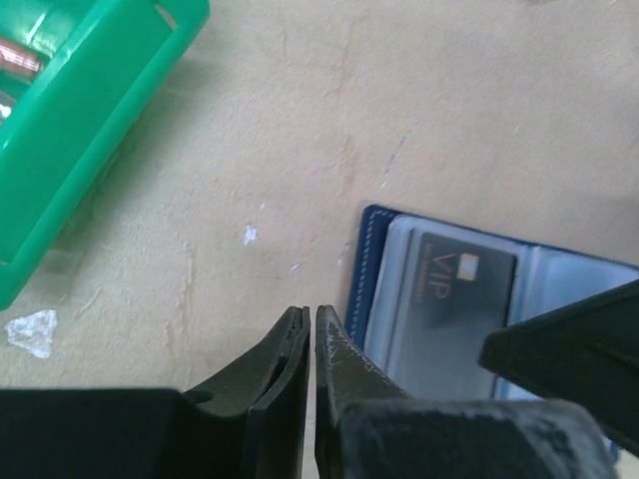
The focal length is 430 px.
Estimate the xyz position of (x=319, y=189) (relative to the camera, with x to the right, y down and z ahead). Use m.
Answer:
(0.000, -0.021, 0.183)

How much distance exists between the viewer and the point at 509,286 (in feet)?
0.625

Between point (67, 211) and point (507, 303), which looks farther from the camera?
point (507, 303)

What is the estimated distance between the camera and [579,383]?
5.13 inches

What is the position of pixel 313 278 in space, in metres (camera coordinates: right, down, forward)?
(-0.003, 0.017, 0.182)

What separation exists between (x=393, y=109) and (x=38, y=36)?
0.460ft

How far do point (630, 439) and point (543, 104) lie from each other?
15.9 cm

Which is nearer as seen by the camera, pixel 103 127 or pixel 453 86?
pixel 103 127

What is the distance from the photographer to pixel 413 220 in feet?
0.593

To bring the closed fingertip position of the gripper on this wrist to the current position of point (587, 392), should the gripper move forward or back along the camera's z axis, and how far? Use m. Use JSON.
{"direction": "back", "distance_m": 0.020}

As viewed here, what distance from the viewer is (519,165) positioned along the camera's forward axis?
0.208 meters

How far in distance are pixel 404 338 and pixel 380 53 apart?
126mm

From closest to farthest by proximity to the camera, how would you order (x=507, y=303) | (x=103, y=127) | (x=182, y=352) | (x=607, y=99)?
(x=103, y=127) → (x=182, y=352) → (x=507, y=303) → (x=607, y=99)

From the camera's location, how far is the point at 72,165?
0.424 ft

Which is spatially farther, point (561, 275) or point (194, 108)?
point (561, 275)

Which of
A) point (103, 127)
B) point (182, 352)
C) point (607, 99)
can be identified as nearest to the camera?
point (103, 127)

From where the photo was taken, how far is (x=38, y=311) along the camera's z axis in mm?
157

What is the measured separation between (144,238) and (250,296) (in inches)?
1.83

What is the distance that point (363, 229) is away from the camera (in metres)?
0.186

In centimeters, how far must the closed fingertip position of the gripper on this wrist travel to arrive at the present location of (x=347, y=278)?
4.1

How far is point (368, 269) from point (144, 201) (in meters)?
0.094

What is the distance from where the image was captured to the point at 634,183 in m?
0.225

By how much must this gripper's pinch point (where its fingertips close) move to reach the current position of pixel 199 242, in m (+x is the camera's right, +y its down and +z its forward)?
(-0.045, -0.025, 0.023)

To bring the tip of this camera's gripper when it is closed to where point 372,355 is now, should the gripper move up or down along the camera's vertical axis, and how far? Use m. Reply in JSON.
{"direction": "down", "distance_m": 0.022}

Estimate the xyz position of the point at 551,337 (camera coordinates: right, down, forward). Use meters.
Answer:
(0.077, 0.032, 0.138)

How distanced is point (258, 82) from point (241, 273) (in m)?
0.079

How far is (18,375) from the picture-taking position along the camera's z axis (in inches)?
6.10
